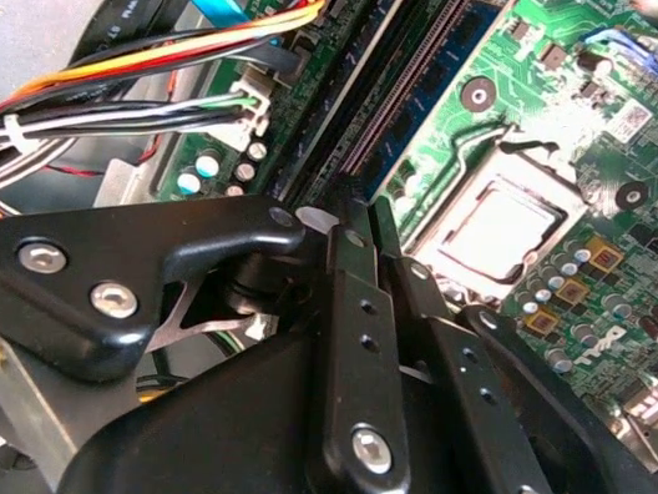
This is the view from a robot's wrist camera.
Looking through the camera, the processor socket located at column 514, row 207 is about 18.2 centimetres away.
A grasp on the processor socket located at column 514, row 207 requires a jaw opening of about 5.4 centimetres.
